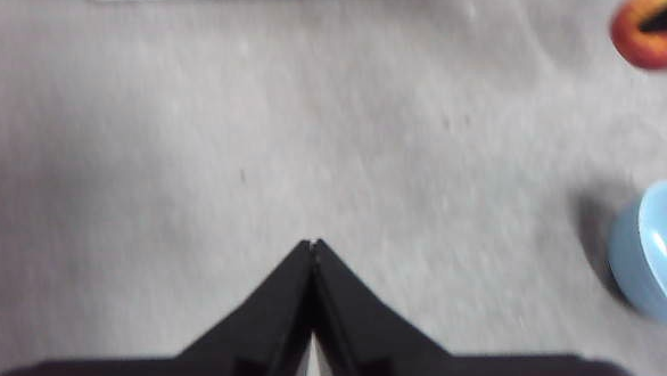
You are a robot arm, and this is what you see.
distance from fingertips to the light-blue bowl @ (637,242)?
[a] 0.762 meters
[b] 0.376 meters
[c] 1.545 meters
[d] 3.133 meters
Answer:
[b]
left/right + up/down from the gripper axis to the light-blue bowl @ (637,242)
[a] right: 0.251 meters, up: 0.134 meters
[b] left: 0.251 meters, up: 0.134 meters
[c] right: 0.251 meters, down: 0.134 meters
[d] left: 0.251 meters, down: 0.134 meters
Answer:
[c]
